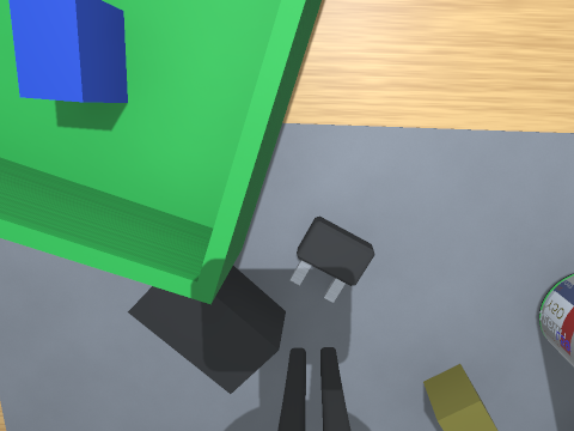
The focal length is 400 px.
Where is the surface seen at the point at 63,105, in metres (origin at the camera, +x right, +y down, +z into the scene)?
(-0.115, -0.057, 0.221)

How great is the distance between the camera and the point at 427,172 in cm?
21.6

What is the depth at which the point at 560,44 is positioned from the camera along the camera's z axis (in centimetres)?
19.5

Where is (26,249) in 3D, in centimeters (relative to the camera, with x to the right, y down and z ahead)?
(-14.9, 2.0, 24.8)

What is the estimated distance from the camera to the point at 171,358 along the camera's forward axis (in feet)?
0.853

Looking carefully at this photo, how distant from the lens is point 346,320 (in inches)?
9.58

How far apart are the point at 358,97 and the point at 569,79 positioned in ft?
0.362

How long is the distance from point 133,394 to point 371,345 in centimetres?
15.6

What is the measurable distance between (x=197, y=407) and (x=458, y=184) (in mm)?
214

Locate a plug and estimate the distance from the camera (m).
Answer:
[333, 255], 0.218 m

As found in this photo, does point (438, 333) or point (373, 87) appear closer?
point (373, 87)

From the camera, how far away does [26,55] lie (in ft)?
0.576

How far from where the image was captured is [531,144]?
207 millimetres

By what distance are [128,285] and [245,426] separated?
0.392ft

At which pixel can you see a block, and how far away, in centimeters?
(457, 402), 22.0 centimeters

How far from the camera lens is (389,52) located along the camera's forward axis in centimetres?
20.4

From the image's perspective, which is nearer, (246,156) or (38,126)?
(246,156)

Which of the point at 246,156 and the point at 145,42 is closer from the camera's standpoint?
the point at 246,156

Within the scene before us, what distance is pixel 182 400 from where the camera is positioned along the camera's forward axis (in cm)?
26.8
